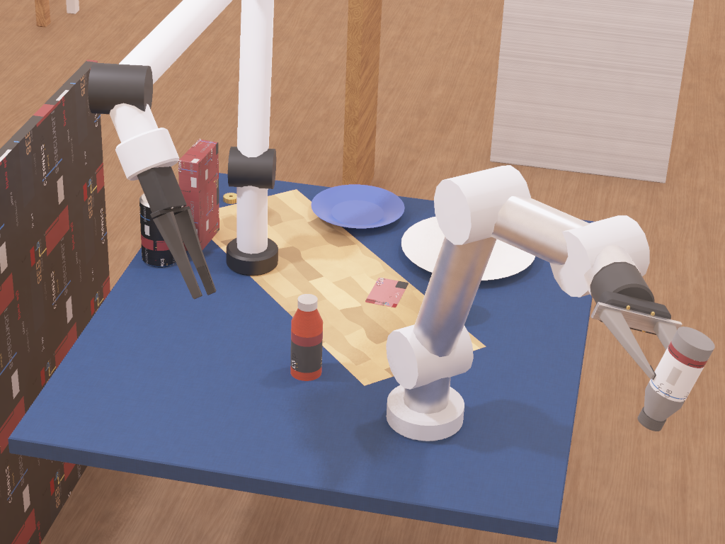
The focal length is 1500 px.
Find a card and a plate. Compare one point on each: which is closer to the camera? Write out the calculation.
Card: at (386, 292), depth ≈ 253.1 cm
Plate: at (357, 206), depth ≈ 279.0 cm
Comparison: 253.1 < 279.0
Answer: card
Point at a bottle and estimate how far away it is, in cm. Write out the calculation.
Location: (675, 377)
Edges: (646, 428), (699, 332)
Size in pixels = √((699 − 646)² + (428 − 332)²) = 110 px
Real size ≈ 12.6 cm
Distance = focal length × real size / size in pixels = 1500 × 12.6 / 110 = 171.8 cm
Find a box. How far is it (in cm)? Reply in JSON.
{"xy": [202, 188], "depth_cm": 257.4}
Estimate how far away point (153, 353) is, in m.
2.349
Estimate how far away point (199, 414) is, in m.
2.214
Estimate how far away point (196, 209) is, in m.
2.580
